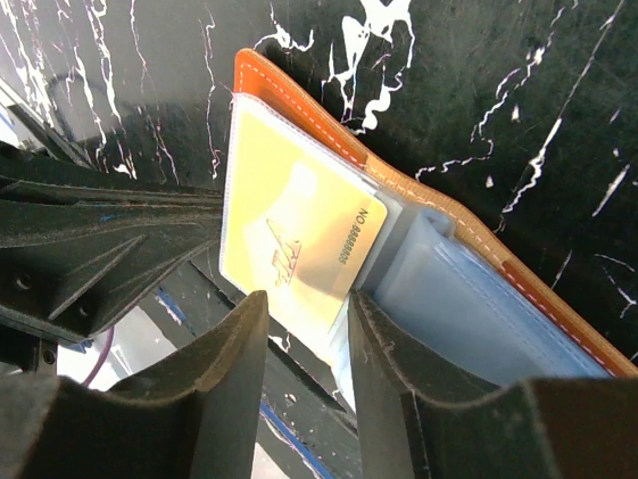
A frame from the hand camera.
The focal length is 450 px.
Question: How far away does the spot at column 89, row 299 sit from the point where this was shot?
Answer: It's roughly 180 millimeters from the lens.

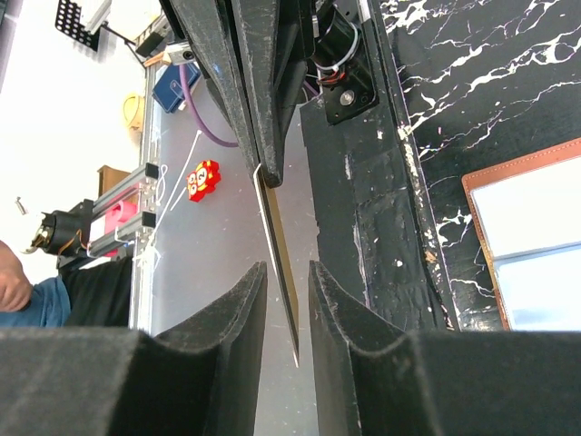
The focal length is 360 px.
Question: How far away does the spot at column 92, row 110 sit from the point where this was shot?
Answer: It's roughly 2368 millimeters from the lens.

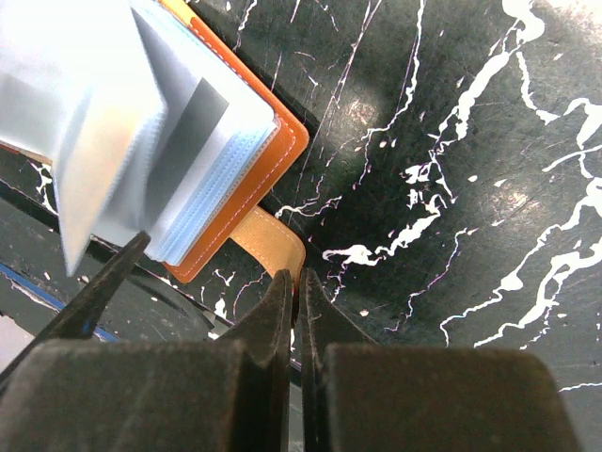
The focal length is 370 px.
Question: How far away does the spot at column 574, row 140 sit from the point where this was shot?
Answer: It's roughly 107 millimeters from the lens.

